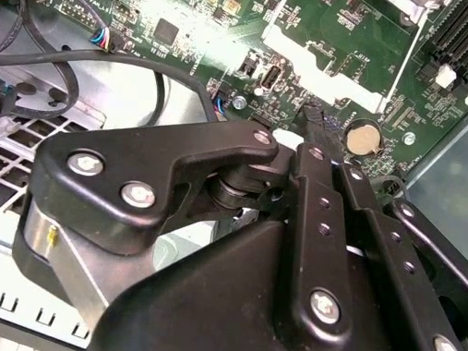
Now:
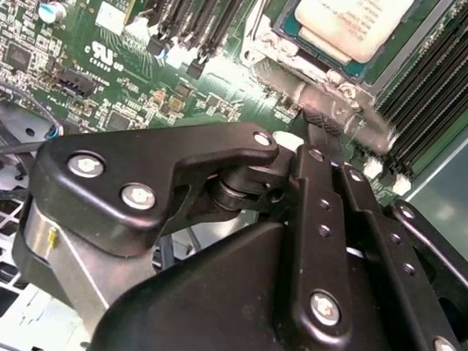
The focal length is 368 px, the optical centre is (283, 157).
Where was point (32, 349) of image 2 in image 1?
hidden
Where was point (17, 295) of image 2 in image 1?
hidden
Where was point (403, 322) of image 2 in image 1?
on the gripper
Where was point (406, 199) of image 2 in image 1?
out of view
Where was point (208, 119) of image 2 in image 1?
[264, 26]
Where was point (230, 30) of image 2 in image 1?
out of view
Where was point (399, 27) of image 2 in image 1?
out of view
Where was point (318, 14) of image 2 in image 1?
out of view
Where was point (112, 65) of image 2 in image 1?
out of view
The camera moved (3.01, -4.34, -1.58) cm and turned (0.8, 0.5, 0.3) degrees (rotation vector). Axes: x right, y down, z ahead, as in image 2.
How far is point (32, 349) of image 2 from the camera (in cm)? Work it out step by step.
In image 1: hidden, so can't triangulate
Estimated depth: about 18.5 cm
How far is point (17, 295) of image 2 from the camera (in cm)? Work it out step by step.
In image 1: hidden, so can't triangulate
Estimated depth: about 19.1 cm
